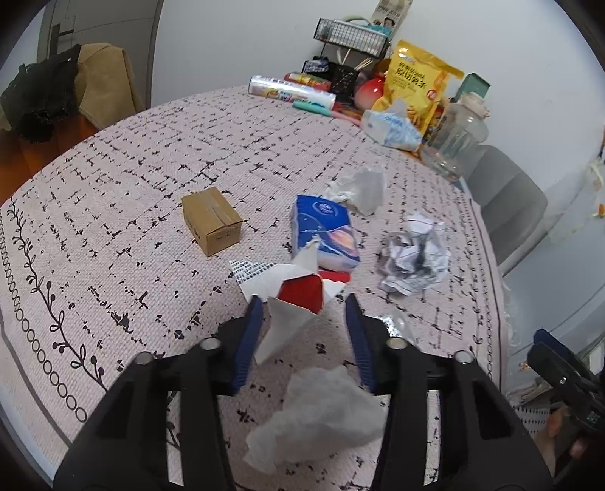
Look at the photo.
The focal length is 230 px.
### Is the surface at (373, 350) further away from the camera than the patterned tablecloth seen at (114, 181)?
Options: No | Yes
No

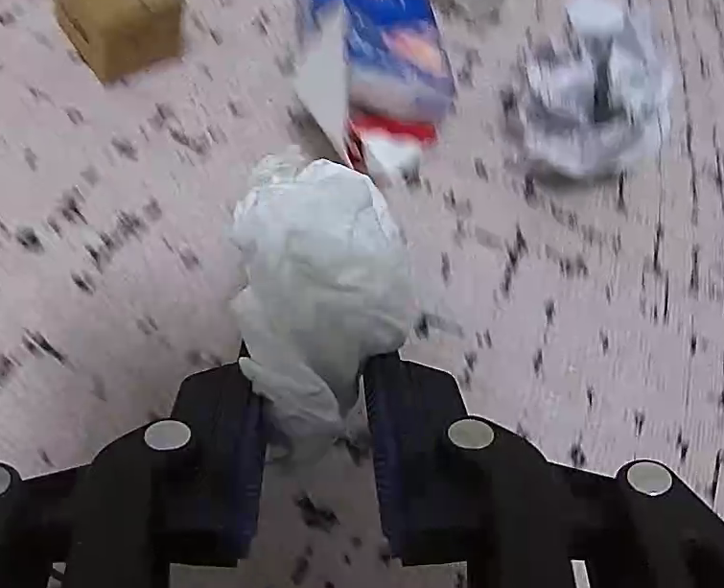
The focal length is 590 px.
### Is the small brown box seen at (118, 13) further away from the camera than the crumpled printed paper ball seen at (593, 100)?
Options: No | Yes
No

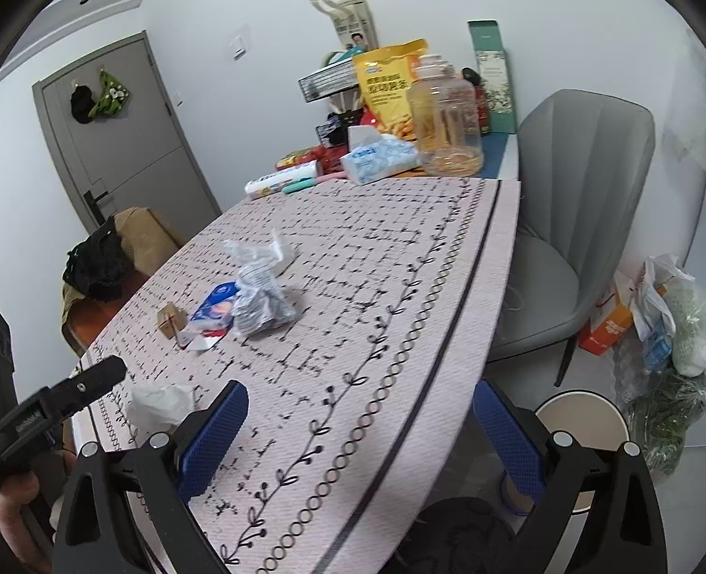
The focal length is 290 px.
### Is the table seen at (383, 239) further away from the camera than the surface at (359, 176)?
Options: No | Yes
No

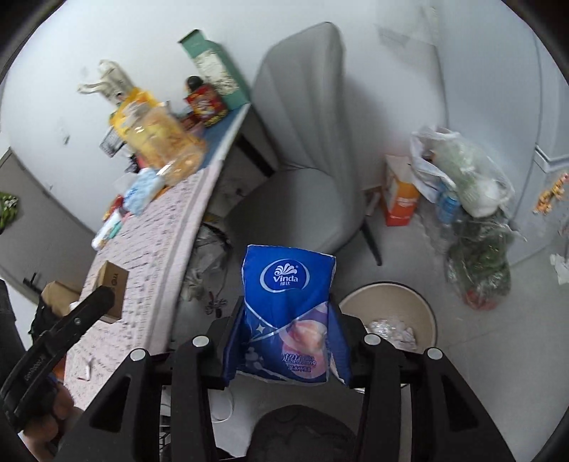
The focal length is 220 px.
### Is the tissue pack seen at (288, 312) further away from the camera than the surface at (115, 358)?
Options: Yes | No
No

